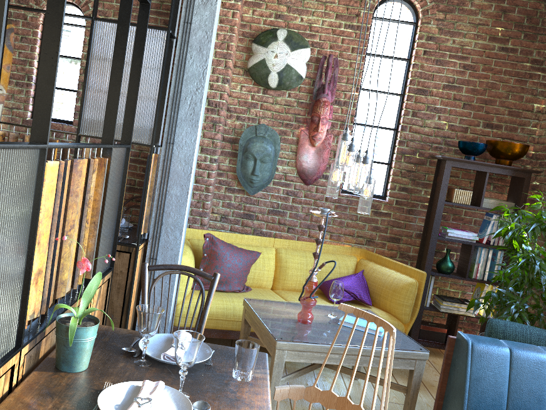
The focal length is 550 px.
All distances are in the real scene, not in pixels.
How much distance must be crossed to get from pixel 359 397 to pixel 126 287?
1.69 m

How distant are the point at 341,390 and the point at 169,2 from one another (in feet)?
11.3

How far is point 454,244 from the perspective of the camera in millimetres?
5054

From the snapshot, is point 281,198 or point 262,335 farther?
point 281,198

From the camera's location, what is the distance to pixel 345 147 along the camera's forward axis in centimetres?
329

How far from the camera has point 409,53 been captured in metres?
4.97

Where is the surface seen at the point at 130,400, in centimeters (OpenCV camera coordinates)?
(-41, 57, 159)

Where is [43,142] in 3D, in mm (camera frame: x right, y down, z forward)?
(-645, -175, 1503)

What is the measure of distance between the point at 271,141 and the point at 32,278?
3.40 meters

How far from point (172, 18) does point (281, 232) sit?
230cm

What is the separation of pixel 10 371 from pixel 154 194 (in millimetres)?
2122

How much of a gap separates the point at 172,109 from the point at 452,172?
275 centimetres

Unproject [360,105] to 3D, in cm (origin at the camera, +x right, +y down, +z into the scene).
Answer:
(78, -89, 502)

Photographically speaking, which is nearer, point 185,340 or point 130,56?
point 185,340

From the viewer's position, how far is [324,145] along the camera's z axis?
4.86m

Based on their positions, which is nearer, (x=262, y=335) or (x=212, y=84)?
(x=262, y=335)

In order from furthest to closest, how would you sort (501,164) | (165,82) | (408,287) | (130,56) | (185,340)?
(501,164) > (408,287) > (165,82) > (130,56) > (185,340)

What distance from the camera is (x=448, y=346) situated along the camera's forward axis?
8.65ft

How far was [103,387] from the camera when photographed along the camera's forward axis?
164 cm

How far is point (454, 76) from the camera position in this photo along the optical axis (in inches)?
193

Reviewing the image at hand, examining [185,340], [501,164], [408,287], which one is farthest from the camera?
[501,164]

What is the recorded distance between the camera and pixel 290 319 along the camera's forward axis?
3407 millimetres

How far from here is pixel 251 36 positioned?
480 cm
